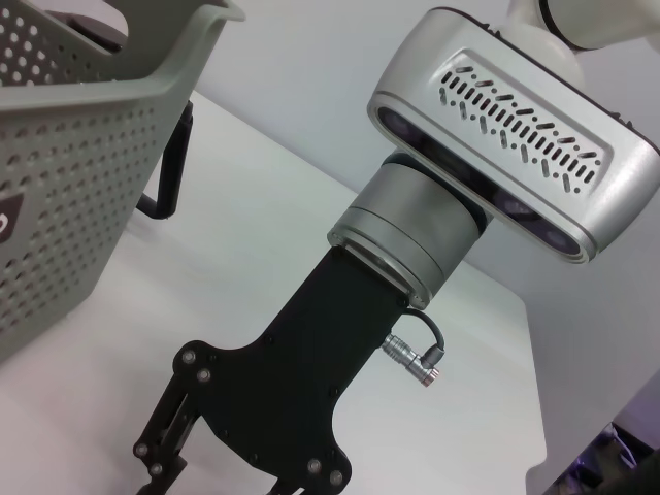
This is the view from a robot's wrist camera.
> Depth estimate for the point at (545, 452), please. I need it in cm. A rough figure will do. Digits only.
52
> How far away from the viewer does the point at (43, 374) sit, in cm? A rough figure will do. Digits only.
31
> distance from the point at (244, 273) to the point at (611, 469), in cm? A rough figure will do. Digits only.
234
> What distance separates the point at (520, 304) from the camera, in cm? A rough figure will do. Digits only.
83
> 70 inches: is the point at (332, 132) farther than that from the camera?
No.
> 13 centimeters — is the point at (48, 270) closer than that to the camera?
No.
